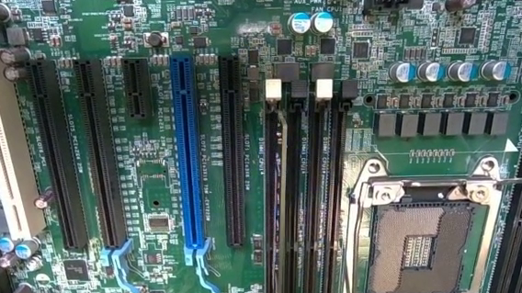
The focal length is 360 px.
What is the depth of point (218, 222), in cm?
18.5
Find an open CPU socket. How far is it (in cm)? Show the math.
Location: (420, 243)
Edge pixels: (346, 244), (491, 242)
Span in pixels = √((491 - 346)² + (244 - 242)²) = 145 px
Actual span ≈ 7.8 cm
Depth = focal length · actual span / span in pixels = 360 · 7.8 / 145 = 19.4 cm
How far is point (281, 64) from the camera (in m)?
0.155
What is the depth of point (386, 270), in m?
0.193
